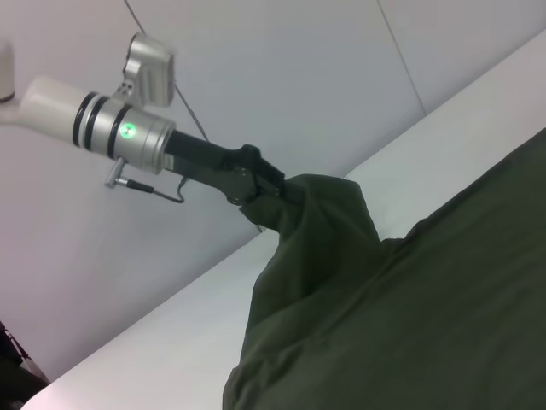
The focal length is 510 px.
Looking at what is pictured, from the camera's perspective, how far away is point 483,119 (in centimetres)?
80.3

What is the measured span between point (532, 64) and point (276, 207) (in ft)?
1.990

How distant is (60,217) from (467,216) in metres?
0.566

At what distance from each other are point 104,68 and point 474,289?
583mm

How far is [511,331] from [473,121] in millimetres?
501

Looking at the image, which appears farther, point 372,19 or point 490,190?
point 372,19

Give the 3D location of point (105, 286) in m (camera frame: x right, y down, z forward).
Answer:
(-0.272, 0.127, 0.821)

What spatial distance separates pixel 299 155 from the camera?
0.900 m

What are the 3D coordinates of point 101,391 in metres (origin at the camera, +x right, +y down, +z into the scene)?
(-0.224, 0.236, 0.665)

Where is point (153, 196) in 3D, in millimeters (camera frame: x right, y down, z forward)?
(-197, -15, 818)

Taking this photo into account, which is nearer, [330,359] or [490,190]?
[330,359]

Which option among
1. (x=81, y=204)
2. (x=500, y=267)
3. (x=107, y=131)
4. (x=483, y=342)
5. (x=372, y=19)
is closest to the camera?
(x=483, y=342)

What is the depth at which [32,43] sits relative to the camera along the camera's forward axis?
2.333 ft

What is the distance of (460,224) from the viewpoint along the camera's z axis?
1.843 ft

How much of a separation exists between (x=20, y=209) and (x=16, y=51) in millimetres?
219

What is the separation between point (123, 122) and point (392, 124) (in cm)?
57.1

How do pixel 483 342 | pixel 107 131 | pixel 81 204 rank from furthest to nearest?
pixel 81 204, pixel 107 131, pixel 483 342

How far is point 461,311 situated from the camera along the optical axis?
1.441 ft

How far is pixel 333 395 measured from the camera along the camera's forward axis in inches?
16.86

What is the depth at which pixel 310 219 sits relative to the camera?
0.568 meters

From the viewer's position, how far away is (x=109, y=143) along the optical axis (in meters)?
0.537

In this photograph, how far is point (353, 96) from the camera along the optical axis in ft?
3.016

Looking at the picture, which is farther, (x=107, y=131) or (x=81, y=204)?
(x=81, y=204)
